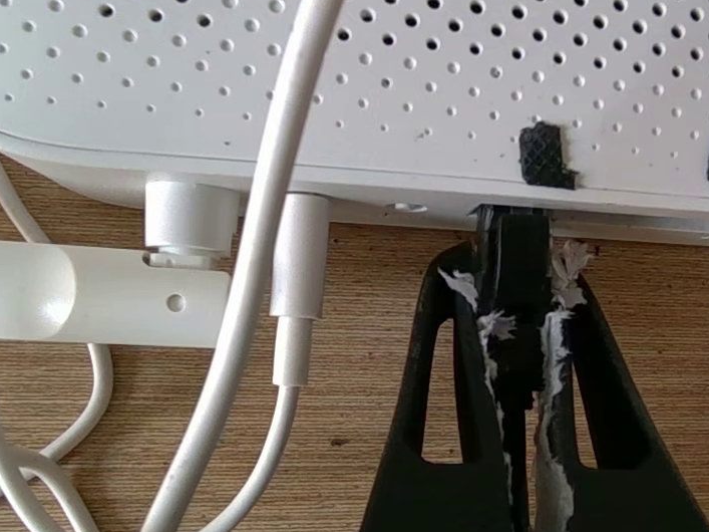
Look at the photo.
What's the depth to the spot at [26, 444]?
around 13.2 cm
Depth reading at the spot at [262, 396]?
around 13.3 cm
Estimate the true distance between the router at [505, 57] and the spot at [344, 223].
around 5.1 cm
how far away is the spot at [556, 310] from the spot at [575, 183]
around 2.1 cm
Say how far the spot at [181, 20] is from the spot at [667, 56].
around 7.6 cm
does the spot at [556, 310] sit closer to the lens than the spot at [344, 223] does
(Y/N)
Y
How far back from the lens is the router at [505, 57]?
around 10.1 cm
